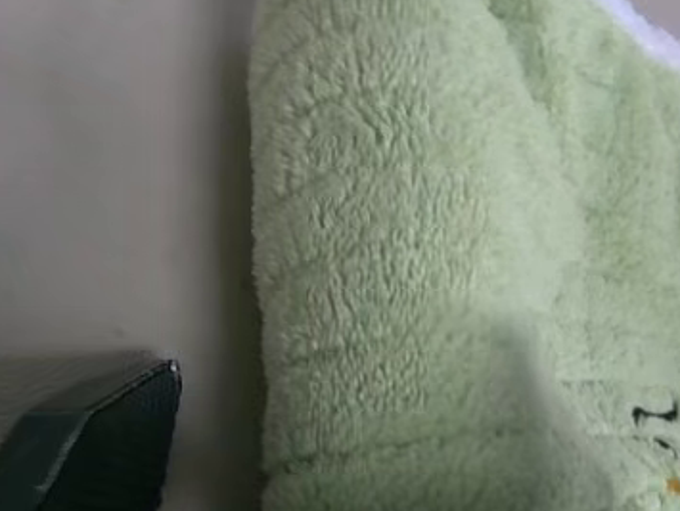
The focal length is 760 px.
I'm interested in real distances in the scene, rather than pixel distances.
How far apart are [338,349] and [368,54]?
0.042 meters

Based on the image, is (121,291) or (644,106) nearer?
(121,291)

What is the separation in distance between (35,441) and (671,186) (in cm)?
14.7

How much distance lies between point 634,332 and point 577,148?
3.9 cm

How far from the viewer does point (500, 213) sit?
109 mm

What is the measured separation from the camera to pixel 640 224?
16.1 cm

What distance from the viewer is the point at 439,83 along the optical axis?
0.109 meters

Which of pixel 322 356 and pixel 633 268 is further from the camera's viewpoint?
pixel 633 268

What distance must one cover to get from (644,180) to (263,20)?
9.0cm

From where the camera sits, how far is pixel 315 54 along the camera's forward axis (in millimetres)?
108

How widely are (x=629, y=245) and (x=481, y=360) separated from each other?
0.245 ft

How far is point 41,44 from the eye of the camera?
11.3cm

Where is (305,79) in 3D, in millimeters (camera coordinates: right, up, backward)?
(-5, 24, -108)

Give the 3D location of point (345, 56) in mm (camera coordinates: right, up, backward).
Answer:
(1, 27, -107)

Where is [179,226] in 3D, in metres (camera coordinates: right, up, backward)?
(-0.023, 0.004, -0.112)

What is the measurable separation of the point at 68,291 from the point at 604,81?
109 millimetres

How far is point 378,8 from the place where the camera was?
11.0 centimetres

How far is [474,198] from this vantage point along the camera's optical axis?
105 millimetres

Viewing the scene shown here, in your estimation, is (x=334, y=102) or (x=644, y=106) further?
(x=644, y=106)

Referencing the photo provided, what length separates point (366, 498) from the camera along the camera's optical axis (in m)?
0.086

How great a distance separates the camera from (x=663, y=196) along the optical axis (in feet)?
0.547
